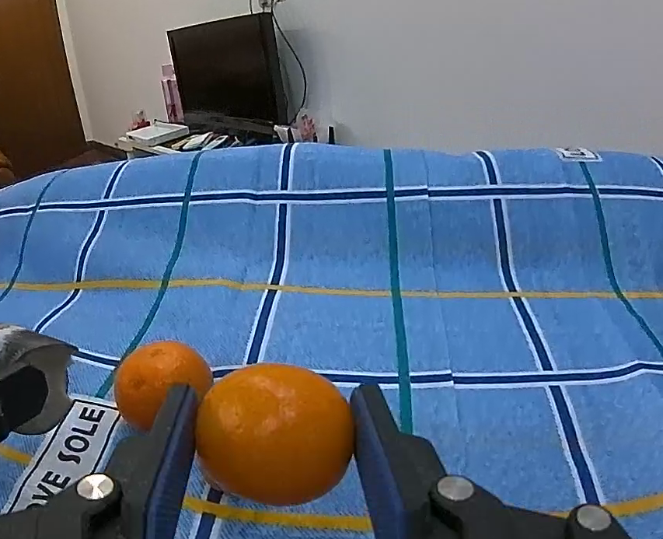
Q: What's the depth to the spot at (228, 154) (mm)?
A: 377
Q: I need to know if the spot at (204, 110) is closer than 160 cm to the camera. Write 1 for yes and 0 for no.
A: 0
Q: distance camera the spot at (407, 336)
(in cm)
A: 25.8
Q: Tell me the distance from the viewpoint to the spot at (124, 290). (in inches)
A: 12.4
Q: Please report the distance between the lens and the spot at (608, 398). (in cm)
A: 19.8
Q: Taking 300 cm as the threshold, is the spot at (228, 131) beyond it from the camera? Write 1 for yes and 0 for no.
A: 0
